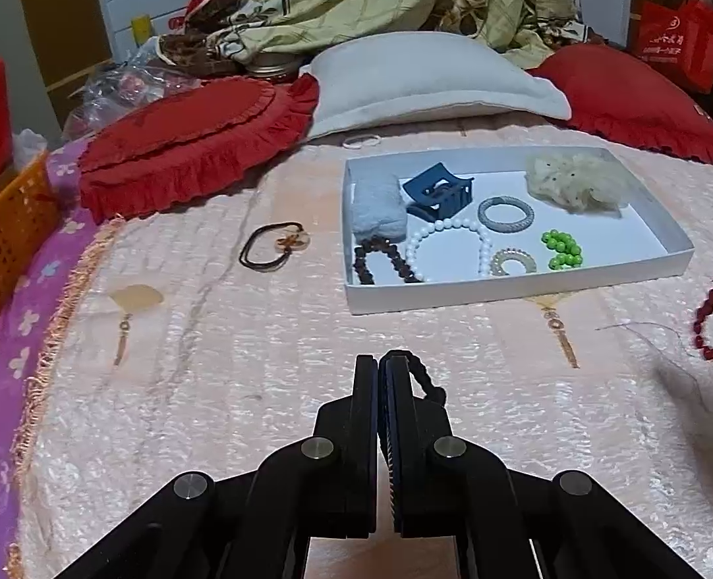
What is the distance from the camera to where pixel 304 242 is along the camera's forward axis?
396mm

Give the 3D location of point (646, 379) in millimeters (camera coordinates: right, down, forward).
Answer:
(218, 71, 246)

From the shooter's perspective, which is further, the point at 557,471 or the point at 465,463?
the point at 557,471

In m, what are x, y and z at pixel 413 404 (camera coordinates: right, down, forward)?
(0.013, 0.027, 0.094)

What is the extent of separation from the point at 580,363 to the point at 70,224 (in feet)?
2.213

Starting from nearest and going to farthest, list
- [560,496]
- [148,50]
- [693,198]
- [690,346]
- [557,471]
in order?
1. [560,496]
2. [557,471]
3. [690,346]
4. [693,198]
5. [148,50]

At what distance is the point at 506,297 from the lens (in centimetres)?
31.8

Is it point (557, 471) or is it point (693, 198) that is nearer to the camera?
point (557, 471)

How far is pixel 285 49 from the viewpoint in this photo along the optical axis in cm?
81.5

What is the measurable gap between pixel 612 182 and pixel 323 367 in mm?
353

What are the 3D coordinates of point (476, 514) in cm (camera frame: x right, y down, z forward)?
(2.0, 3.9, 6.1)

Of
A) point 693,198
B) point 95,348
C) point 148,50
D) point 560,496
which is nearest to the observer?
point 560,496

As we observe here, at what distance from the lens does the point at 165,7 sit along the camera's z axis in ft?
3.076

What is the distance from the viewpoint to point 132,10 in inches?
36.28

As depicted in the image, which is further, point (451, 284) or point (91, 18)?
point (91, 18)

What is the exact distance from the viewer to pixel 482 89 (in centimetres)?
50.4

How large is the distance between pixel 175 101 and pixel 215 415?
19.50 inches

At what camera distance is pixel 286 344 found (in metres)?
0.315

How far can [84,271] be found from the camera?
0.420 metres

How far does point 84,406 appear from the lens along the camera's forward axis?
28.4 cm

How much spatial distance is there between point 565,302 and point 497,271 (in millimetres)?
66

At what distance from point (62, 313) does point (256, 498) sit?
1.435ft

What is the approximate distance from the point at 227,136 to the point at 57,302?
294mm
